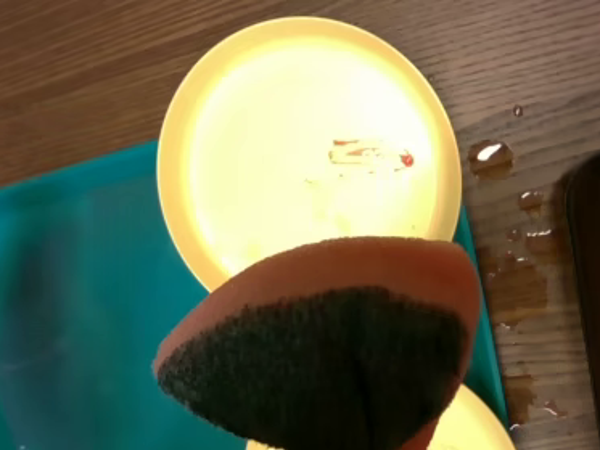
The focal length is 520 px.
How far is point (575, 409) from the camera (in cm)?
32.8
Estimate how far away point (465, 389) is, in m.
0.32
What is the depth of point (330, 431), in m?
0.09
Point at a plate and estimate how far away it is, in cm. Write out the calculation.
Pixel: (309, 147)
Opposite edges: (159, 172), (444, 112)
Apparent span = √((444 - 159)² + (172 - 112)²) = 291 px
Real span ≈ 17.6 cm
Distance = focal length × real span / apparent span = 520 × 17.6 / 291 = 31.5 cm
